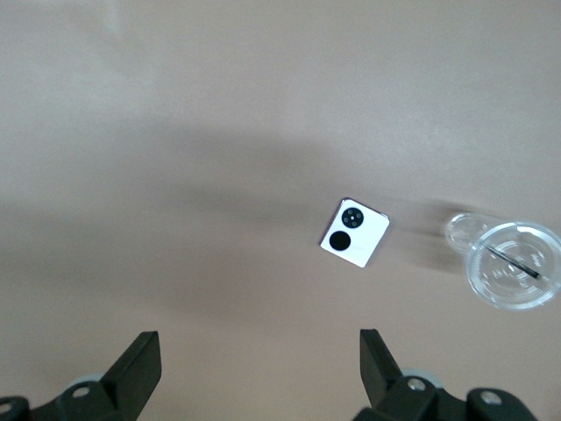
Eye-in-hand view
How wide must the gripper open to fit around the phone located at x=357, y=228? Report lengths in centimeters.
7.6 centimeters
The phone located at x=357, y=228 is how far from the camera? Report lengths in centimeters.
51.2 centimeters
